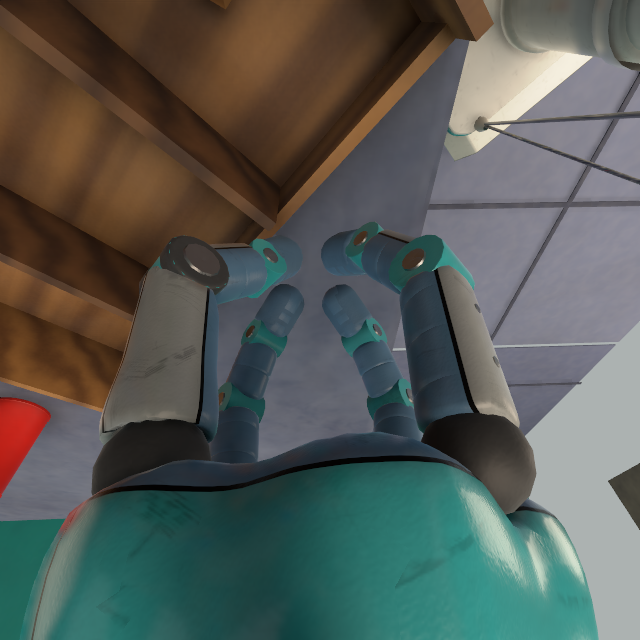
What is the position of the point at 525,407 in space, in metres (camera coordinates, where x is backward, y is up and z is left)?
(-2.044, -0.571, -1.341)

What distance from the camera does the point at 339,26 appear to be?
14.2 cm

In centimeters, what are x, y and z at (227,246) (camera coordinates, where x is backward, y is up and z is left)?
(-8.3, 2.0, 2.5)

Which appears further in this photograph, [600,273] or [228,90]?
[600,273]

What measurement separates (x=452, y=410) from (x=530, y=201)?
1297mm

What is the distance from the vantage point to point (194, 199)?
0.194 meters

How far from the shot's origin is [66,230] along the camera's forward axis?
0.197m

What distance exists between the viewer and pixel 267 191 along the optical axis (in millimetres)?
173

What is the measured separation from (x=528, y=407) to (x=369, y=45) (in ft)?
7.960

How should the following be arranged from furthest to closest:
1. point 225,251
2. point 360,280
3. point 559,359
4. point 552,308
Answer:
point 559,359, point 552,308, point 360,280, point 225,251

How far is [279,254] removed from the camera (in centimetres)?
10.1

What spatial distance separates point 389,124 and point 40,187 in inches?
8.12

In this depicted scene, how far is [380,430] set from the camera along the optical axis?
4.09 inches

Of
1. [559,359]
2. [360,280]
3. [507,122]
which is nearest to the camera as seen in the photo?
[360,280]

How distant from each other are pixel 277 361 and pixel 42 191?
0.213 meters

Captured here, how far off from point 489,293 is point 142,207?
1.422m

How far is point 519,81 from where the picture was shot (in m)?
0.637

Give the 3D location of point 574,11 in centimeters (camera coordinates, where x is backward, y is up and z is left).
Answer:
(-41.7, 41.1, -33.9)

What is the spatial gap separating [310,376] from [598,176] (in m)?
1.249

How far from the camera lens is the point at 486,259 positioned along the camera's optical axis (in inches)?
48.06

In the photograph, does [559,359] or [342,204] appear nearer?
[342,204]

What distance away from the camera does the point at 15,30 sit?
0.347 feet
